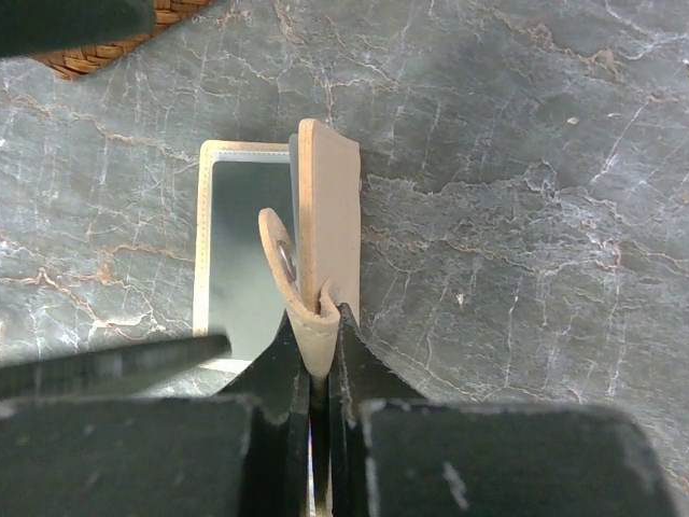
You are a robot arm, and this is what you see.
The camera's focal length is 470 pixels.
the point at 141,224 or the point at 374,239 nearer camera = point at 374,239
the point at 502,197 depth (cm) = 17.7
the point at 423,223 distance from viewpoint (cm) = 18.7
